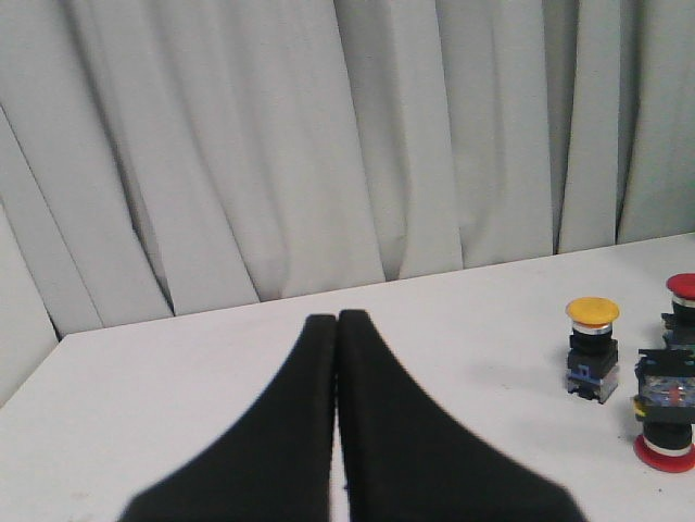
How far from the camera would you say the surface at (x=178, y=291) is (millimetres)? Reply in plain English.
The surface at (x=178, y=291) sits 652 millimetres from the camera.
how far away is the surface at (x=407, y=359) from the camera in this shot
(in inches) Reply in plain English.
In camera coordinates, the surface at (x=407, y=359) has a depth of 20.0 inches.
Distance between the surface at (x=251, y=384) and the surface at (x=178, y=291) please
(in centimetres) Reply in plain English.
Taking depth into account, the surface at (x=251, y=384) and the surface at (x=178, y=291) are 19.7 centimetres apart.
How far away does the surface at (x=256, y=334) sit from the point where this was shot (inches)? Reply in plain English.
The surface at (x=256, y=334) appears at a camera distance of 23.7 inches.
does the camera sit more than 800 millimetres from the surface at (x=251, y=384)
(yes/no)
no
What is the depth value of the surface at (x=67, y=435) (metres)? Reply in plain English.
The distance from the camera to the surface at (x=67, y=435) is 0.483 metres.
